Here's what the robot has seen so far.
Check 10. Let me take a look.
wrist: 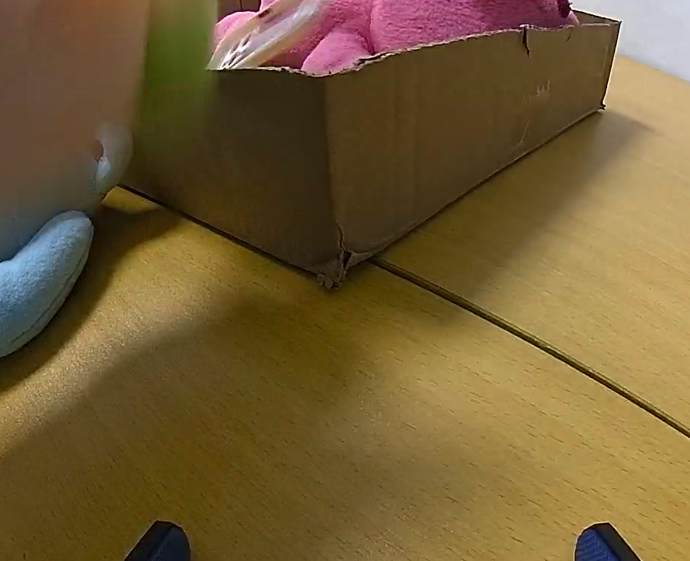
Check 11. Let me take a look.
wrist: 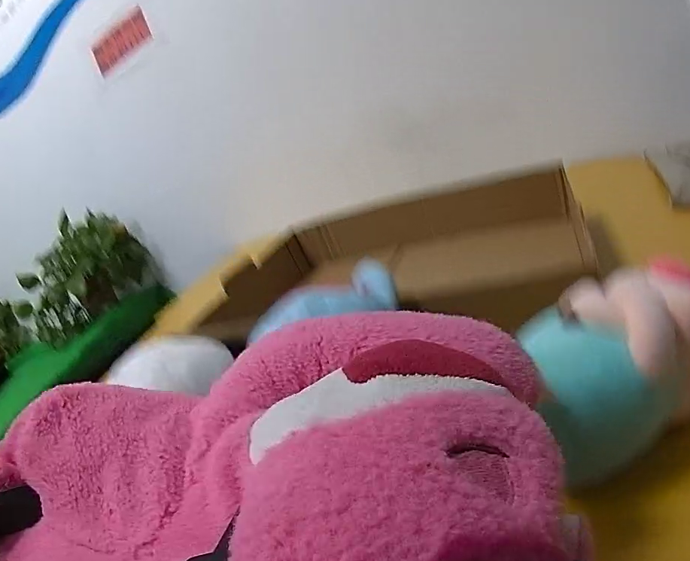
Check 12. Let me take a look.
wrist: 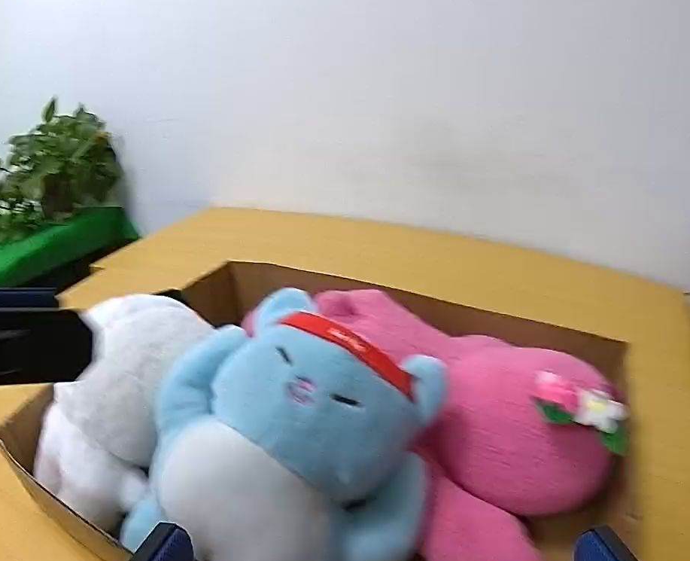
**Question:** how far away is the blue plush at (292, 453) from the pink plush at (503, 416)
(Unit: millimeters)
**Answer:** 132

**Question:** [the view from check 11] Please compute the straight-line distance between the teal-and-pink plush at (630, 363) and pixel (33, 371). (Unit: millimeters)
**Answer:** 1548

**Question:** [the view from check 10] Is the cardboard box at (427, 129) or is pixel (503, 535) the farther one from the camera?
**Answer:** cardboard box at (427, 129)

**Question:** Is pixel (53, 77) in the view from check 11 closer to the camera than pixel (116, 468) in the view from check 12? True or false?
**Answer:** false

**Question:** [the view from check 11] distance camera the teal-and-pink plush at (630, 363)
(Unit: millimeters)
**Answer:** 188

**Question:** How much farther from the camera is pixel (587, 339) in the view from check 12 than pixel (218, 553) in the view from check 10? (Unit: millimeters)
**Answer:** 283

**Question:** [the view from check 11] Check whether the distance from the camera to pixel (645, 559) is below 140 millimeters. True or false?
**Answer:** false

